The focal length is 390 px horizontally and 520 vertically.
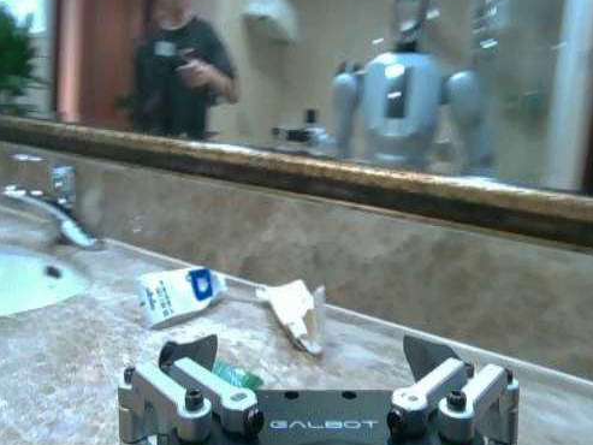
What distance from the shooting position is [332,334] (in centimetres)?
53.6

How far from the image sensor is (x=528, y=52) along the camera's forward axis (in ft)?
8.066

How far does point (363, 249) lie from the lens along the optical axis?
61.5 cm

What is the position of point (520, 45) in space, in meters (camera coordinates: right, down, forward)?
(1.417, -0.844, 2.482)

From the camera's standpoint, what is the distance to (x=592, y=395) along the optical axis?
18.24 inches

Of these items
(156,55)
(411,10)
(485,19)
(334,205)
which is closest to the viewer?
(334,205)

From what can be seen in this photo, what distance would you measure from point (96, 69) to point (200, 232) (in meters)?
2.226

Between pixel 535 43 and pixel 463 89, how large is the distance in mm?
1496

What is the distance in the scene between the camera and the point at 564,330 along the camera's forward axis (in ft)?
1.655

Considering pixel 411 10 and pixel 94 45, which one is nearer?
pixel 411 10

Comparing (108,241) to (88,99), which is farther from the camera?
(88,99)

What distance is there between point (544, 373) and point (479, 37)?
244.8 cm

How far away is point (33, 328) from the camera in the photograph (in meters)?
0.435

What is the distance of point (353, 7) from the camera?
288.2 centimetres

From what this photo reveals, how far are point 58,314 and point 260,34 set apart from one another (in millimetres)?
2533

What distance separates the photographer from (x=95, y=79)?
251.0cm

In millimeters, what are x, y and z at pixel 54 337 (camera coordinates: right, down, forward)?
(-266, 94, 423)
